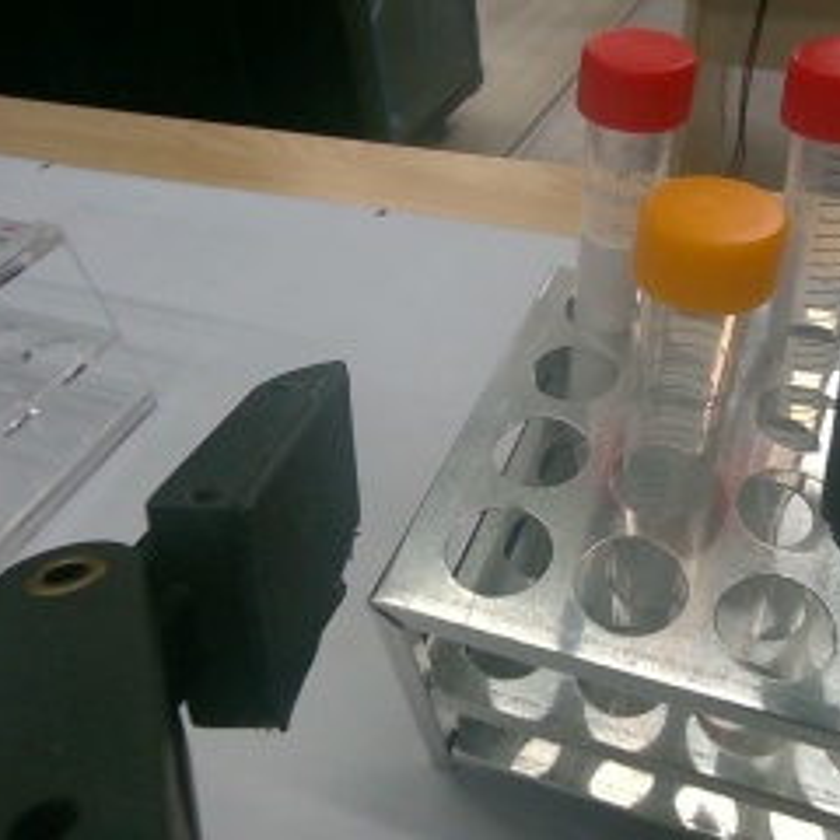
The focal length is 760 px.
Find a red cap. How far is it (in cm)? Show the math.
Location: (638, 61)
Edges: (579, 80), (694, 80)
Size in pixels = 694 - 579 = 115 px
Real size ~ 2.0 cm
Distance = focal length * real size / size in pixels = 760 * 2.0 / 115 = 13.2 cm
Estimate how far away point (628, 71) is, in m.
0.130
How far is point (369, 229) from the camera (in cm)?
34.5
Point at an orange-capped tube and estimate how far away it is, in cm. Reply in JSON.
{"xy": [712, 222], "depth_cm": 10.3}
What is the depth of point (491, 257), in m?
0.326
